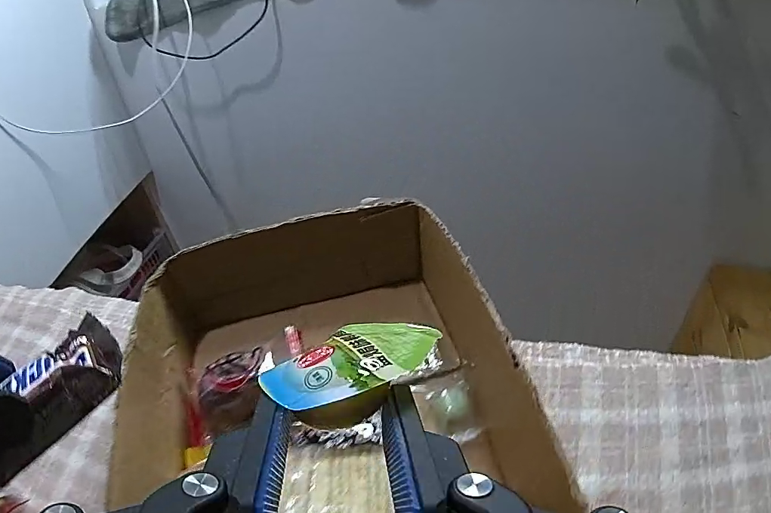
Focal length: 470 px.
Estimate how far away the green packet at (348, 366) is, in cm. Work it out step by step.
Physical span ≈ 4.0 cm
Endpoints: (265, 371), (422, 363)
Span in pixels = √((422 − 265)² + (371 − 363)²) = 157 px
Distance = focal length × physical span ÷ span in pixels = 470 × 4.0 ÷ 157 = 12.0 cm
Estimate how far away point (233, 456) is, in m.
0.091
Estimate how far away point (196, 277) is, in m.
0.274
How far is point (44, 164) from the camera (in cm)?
56.5
